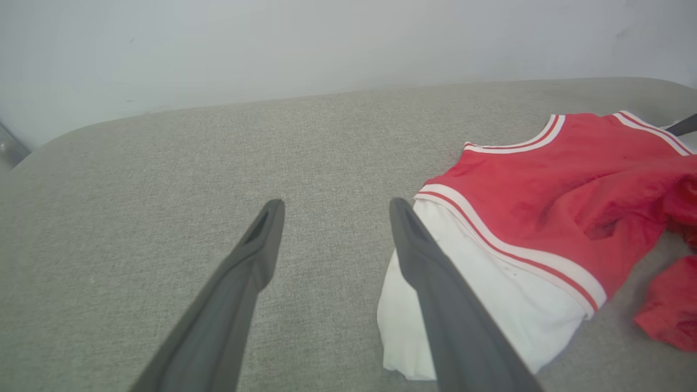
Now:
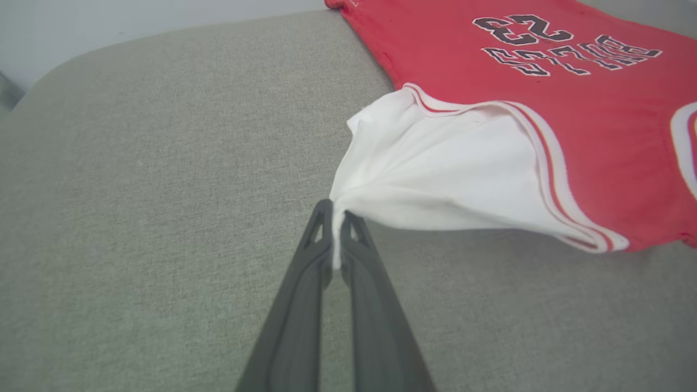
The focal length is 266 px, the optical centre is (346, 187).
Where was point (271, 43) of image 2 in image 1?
[259, 136]
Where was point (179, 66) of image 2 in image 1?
[162, 156]
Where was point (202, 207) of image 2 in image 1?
[143, 350]
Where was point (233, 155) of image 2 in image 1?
[190, 280]
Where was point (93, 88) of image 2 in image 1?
[72, 174]
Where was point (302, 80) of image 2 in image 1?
[281, 185]
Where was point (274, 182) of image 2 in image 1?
hidden
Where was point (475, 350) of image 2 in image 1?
out of view
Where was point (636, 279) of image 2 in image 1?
out of view
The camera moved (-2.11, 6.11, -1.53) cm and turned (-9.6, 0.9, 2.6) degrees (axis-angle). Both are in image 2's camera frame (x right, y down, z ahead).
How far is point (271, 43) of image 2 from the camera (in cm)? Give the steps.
Same point in image 1: (259, 136)
Lens distortion: small
With the camera's turn undone = (259, 136) rotated by (9.6, -0.9, -2.6) degrees = (247, 92)
Shift in y = 92 - 43 = 49 px
Pixels from centre = 92 - 187 = -95 px
Depth = (focal length · move down - pixels from centre · move ahead) / shift = (266 · 6.11 - (-95) · (-1.53)) / 49 = (1625.26 - 145.35) / 49 = 1479.91 / 49 = 30.2 cm
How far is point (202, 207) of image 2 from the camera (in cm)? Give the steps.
Same point in image 1: (143, 350)
Lens distortion: too large to triangulate
Depth ≈ 17.7 cm
